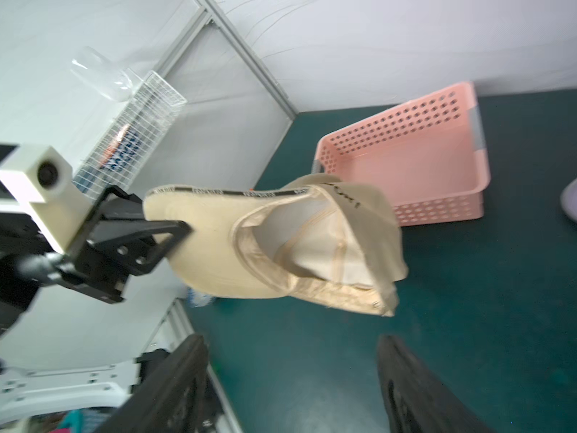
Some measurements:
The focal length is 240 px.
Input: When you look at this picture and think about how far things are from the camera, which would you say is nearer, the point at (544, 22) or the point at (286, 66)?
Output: The point at (544, 22)
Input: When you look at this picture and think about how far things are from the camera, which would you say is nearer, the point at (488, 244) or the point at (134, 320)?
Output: The point at (488, 244)
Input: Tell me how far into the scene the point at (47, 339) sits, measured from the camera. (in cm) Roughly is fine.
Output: 59 cm
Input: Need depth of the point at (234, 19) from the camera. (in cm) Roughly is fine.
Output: 68 cm
